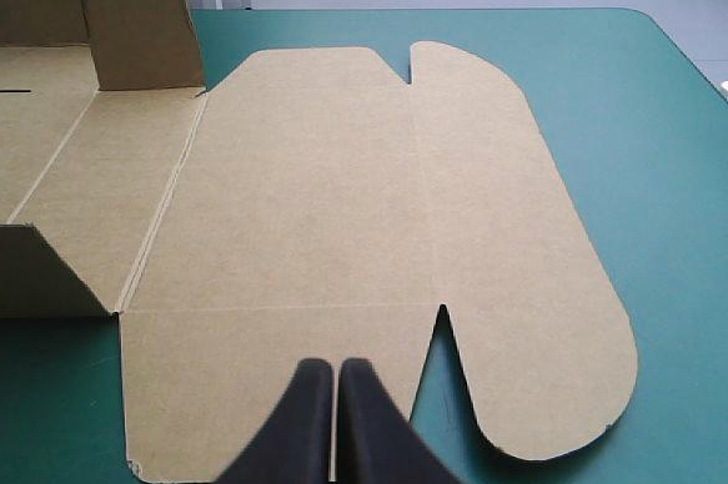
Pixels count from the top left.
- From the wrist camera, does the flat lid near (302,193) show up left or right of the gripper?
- Left, judging by the image.
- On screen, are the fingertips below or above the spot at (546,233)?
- The fingertips appear below the spot at (546,233) in the image.
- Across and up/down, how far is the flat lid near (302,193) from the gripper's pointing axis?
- The gripper should go 0.019 m left and 0.051 m down.
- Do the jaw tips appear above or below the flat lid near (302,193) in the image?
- The jaw tips appear below the flat lid near (302,193) in the image.
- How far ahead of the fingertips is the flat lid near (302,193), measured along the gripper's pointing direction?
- Around 0.319 m forward.
